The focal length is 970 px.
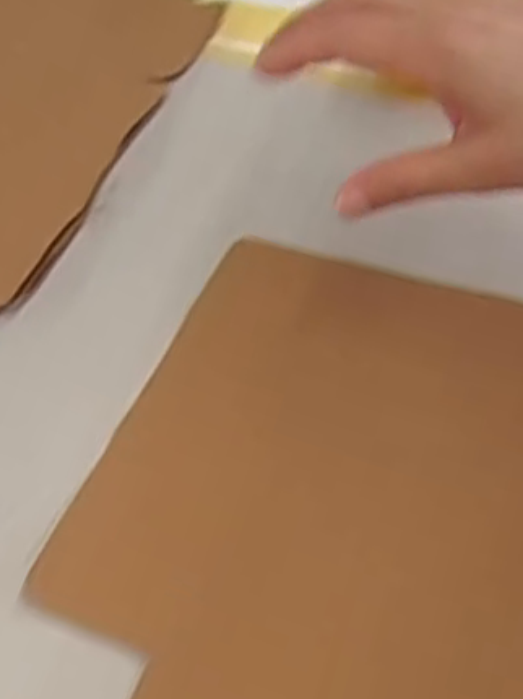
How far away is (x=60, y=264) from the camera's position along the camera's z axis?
447mm

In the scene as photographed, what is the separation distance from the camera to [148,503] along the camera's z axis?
376 mm

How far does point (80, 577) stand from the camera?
35.3 centimetres

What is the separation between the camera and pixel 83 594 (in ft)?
1.145

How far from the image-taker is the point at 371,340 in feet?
1.356

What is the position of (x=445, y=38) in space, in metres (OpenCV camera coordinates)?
(0.066, -0.111, 0.335)

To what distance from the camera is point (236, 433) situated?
0.398 meters

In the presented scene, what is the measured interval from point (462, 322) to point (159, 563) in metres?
0.161

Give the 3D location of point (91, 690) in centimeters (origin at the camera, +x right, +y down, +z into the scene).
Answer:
(-5.6, 11.2, 33.2)

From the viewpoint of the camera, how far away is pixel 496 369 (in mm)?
401

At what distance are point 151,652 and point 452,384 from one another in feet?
0.520

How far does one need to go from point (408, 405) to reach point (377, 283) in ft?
0.199

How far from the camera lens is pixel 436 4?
34.6 cm

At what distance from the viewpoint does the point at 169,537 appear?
1.205 ft

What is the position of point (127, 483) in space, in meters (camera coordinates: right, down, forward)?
(-0.051, 0.051, 0.381)

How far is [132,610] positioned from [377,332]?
6.00 inches

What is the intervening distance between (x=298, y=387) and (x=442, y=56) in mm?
148

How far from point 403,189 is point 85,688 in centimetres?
20.7
